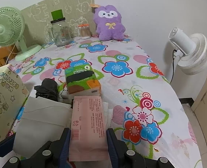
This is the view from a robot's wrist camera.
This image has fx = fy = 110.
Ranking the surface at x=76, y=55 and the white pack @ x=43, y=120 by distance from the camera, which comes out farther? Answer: Farther: the surface at x=76, y=55
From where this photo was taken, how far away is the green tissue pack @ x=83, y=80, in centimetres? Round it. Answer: The depth is 19 cm.
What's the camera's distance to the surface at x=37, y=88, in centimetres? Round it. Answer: Depth: 19 cm.
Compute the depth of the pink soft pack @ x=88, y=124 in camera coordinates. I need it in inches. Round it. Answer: Around 5 in.
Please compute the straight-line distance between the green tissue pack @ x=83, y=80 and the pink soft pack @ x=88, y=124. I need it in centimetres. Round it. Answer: It's about 9 cm.
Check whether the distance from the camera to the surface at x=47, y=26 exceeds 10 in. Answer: yes
